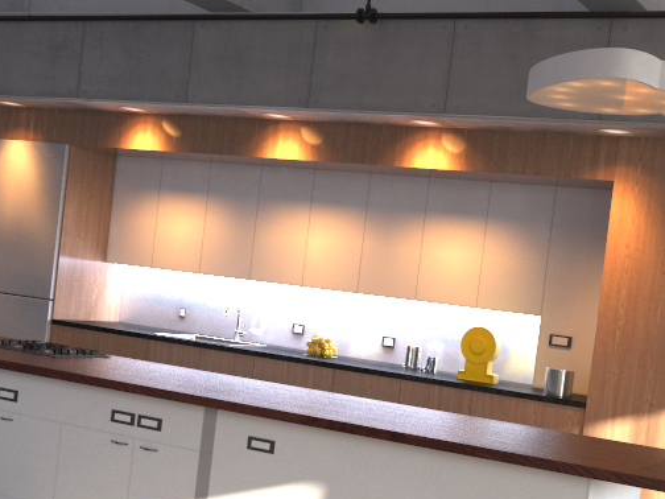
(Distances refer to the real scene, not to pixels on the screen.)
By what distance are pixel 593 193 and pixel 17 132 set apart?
4768 mm

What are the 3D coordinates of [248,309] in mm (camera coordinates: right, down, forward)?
(-672, 488, 9472)

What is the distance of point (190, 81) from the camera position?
8323 mm

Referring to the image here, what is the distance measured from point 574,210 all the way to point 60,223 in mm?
4117

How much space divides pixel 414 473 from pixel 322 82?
3.20 meters

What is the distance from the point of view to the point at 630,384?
7.06 metres

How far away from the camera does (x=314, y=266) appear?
892 cm

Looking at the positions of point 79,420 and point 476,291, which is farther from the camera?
point 476,291

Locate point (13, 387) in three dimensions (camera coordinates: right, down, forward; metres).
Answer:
(-1.81, 0.79, 6.75)

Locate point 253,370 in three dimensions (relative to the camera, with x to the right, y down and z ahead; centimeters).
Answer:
(-57, 88, 847)

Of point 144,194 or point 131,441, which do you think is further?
point 144,194

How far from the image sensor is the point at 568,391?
7450 mm

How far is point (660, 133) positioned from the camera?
6.94 m

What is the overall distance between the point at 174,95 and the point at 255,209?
1243 mm

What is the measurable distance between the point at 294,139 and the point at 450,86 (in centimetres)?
153

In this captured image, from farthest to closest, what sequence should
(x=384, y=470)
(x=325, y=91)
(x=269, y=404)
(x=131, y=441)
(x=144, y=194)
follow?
1. (x=144, y=194)
2. (x=325, y=91)
3. (x=131, y=441)
4. (x=269, y=404)
5. (x=384, y=470)

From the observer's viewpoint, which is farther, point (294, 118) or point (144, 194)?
point (144, 194)

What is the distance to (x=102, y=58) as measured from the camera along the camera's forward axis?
28.7ft

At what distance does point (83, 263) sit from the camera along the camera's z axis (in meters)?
9.72

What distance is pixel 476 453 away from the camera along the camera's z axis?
5165mm

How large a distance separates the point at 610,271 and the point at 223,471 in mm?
2773

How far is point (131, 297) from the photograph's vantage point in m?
10.1

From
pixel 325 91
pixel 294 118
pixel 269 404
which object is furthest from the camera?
pixel 294 118
